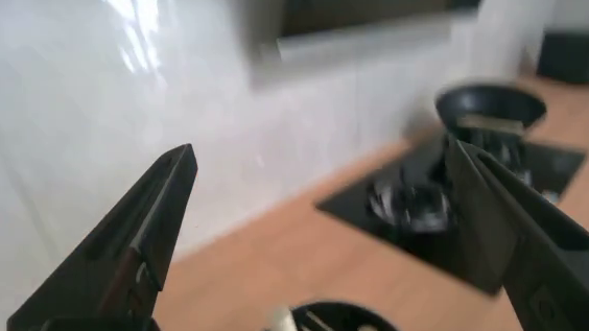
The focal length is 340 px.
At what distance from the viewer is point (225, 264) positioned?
2.192ft

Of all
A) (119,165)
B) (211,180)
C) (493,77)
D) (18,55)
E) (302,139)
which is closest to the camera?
(18,55)

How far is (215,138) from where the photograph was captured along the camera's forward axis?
70.3 centimetres

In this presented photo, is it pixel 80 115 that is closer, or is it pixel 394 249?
pixel 80 115

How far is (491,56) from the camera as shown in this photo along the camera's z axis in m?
1.52

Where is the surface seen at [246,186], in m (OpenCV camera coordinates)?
(-0.111, 0.048, 0.797)

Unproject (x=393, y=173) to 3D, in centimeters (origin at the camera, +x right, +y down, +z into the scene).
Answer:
(27.5, 2.3, 94.3)

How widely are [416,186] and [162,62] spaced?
0.62 m

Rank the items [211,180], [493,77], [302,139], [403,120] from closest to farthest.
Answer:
[211,180] < [302,139] < [403,120] < [493,77]

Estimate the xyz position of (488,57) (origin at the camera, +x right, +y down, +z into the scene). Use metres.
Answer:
(0.862, -0.479, 1.494)

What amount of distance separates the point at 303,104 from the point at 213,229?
364mm

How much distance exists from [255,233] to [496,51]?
1.44 meters

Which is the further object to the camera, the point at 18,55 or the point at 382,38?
the point at 382,38

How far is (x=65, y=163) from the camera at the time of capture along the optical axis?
1.756 feet

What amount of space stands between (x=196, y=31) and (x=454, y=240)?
639 mm

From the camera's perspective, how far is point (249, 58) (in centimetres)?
70.0

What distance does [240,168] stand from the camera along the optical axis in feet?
2.52

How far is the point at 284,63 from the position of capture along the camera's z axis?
2.494 ft

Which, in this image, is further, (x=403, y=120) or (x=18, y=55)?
(x=403, y=120)

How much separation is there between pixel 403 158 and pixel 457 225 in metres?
0.35

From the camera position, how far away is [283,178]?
0.87 m

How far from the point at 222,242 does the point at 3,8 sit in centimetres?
51.9

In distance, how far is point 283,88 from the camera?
781 millimetres
